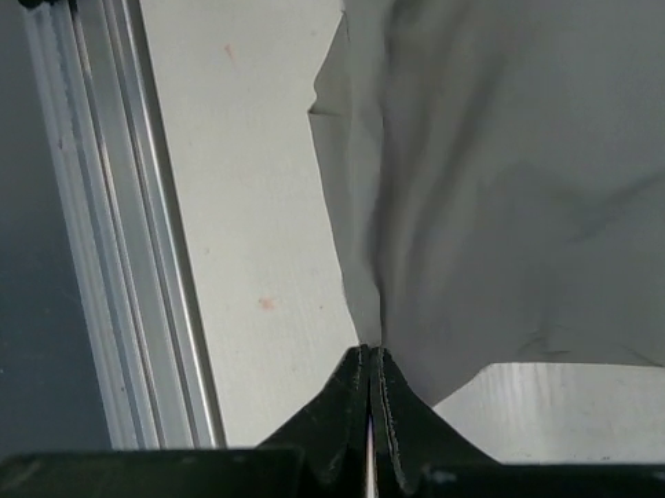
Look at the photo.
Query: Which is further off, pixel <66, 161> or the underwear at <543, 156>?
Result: pixel <66, 161>
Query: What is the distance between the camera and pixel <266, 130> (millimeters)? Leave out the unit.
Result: 274
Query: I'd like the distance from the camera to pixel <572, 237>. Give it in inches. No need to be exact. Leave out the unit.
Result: 8
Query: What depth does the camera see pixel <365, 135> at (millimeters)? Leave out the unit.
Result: 236
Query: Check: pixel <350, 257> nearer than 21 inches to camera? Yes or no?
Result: yes
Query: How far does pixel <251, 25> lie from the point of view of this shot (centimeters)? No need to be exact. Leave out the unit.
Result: 27
